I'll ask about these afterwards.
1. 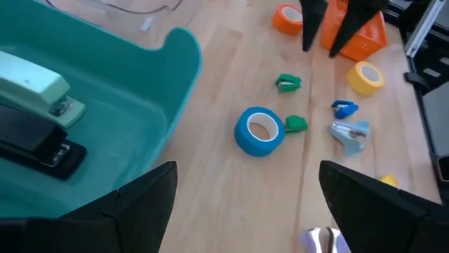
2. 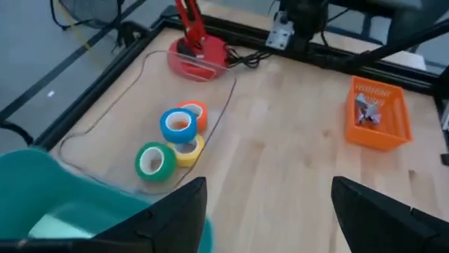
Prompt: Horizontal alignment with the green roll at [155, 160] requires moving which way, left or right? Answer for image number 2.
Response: left

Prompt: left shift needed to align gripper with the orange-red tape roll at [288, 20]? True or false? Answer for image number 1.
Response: false

